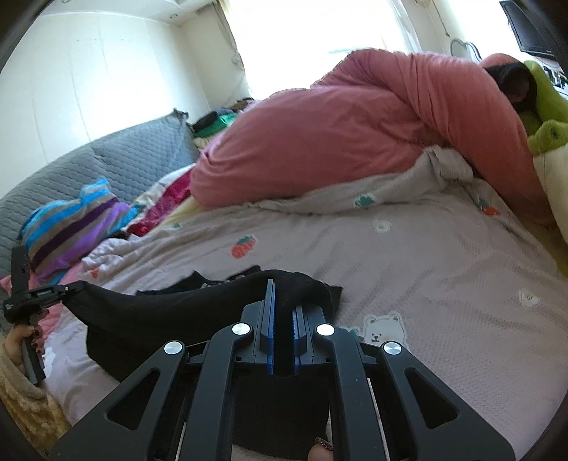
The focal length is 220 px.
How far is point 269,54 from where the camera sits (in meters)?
2.01

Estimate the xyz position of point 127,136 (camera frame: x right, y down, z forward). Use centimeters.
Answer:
(-110.9, -69.2, 116.0)

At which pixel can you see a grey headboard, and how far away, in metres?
(116,160), 1.031 metres

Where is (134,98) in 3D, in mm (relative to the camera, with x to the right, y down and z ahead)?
(-1359, -1234, 1358)

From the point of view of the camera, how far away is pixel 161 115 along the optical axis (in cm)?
170.2

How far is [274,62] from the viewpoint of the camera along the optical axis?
207.6 centimetres

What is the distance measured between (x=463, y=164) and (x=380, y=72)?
0.880 ft

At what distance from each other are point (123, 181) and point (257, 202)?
1.08 metres

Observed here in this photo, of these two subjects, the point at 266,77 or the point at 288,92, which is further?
the point at 266,77

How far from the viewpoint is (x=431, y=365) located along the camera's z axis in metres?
0.14

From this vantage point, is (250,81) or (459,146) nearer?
(459,146)

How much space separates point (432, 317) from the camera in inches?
7.28

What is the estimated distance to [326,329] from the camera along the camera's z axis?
0.08 m

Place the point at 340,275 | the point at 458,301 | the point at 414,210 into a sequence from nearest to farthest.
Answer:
the point at 458,301 < the point at 340,275 < the point at 414,210

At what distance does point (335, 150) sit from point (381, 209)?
146 mm

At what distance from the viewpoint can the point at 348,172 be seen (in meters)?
0.41

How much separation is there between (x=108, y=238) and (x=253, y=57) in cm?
260.3

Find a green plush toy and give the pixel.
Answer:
(546,113)

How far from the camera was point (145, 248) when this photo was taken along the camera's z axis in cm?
56.2
